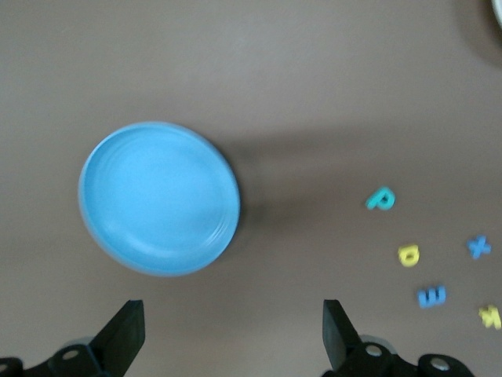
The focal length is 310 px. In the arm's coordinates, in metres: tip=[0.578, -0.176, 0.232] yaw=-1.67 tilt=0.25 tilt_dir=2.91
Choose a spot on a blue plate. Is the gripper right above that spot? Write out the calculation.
Blue plate: at (159, 202)
Going straight down, the gripper lands at: (251, 178)
Error right in the image ≈ -0.119 m
Error up in the image ≈ -0.029 m
Image right, in the arm's axes = (cos(yaw), sin(yaw)) = (cos(-1.67), sin(-1.67)) = (-0.099, -0.995)
Image up, in the arm's axes = (-sin(yaw), cos(yaw)) = (0.995, -0.099)
Move = error right × image right + error up × image up = -0.119 × (-0.099, -0.995) + (-0.029) × (0.995, -0.099) = (-0.017, 0.121) m
New position = tip + move = (0.578, -0.176) + (-0.017, 0.121) = (0.561, -0.055) m
Distance to move = √((-0.017)² + 0.121²) = 0.122 m
Lined up (within 0.02 m)? 0.122 ≥ 0.02, so no
